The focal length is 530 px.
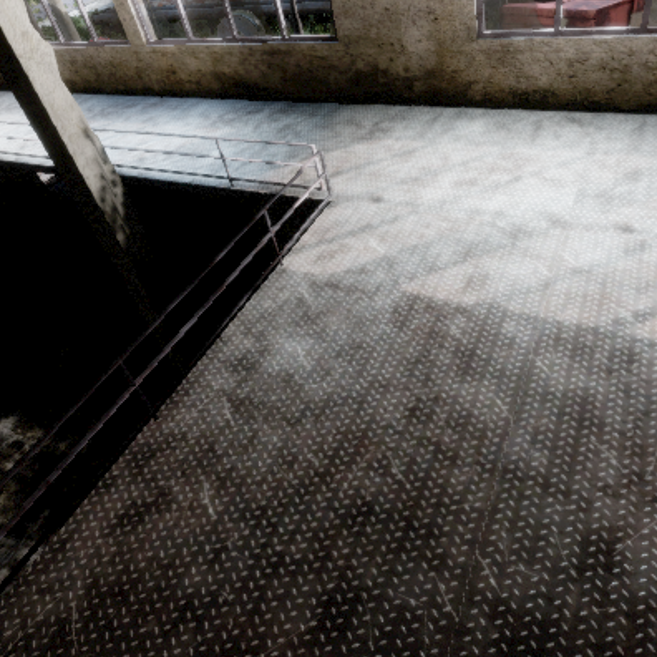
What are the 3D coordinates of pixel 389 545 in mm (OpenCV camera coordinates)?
(361, 1219, 3217)

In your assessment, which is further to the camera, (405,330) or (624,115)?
(624,115)

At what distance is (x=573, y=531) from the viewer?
9.99 ft

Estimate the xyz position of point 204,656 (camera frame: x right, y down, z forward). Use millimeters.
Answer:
(-629, 1678, 3049)

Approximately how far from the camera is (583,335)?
3.92 metres

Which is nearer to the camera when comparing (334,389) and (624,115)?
(334,389)

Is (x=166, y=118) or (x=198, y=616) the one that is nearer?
(x=198, y=616)

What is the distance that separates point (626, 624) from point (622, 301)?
2.30 m

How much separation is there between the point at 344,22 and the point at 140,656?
7073mm

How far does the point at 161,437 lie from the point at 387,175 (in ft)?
12.4

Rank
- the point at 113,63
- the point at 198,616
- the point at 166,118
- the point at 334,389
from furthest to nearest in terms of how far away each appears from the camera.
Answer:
the point at 113,63 > the point at 166,118 > the point at 334,389 > the point at 198,616

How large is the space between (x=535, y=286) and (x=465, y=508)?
2019mm

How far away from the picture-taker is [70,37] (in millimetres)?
15616

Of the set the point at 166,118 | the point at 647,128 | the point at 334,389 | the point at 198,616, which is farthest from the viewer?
the point at 166,118

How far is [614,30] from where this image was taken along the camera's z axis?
5485 mm

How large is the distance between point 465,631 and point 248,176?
214 inches

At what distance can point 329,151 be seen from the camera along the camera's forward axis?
6.74 meters

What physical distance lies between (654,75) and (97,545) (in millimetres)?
6963

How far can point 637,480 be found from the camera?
3150 mm

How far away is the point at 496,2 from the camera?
69.4 ft

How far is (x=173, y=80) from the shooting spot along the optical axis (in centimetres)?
900

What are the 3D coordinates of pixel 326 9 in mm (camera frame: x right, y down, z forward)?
(-103, -16080, 24917)

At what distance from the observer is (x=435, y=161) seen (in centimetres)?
606
